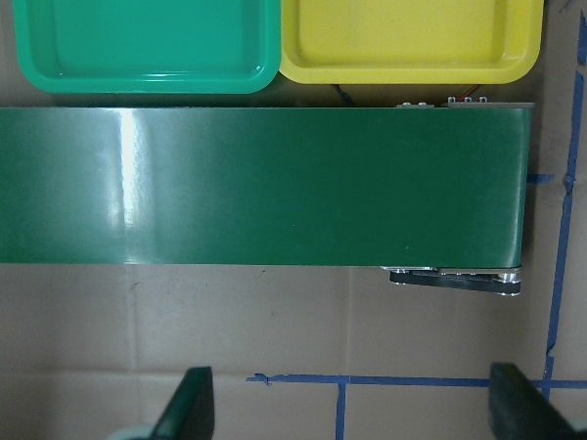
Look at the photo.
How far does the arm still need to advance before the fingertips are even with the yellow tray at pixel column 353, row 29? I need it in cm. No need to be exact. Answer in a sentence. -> The approach-axis offset between the TCP and the yellow tray at pixel column 353, row 29 is 32 centimetres.
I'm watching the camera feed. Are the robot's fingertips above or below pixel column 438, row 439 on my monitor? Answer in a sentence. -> In the 2D image, the robot's fingertips are above pixel column 438, row 439.
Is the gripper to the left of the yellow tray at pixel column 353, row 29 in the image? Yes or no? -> Yes.
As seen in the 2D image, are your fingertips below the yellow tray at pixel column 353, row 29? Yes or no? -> Yes.
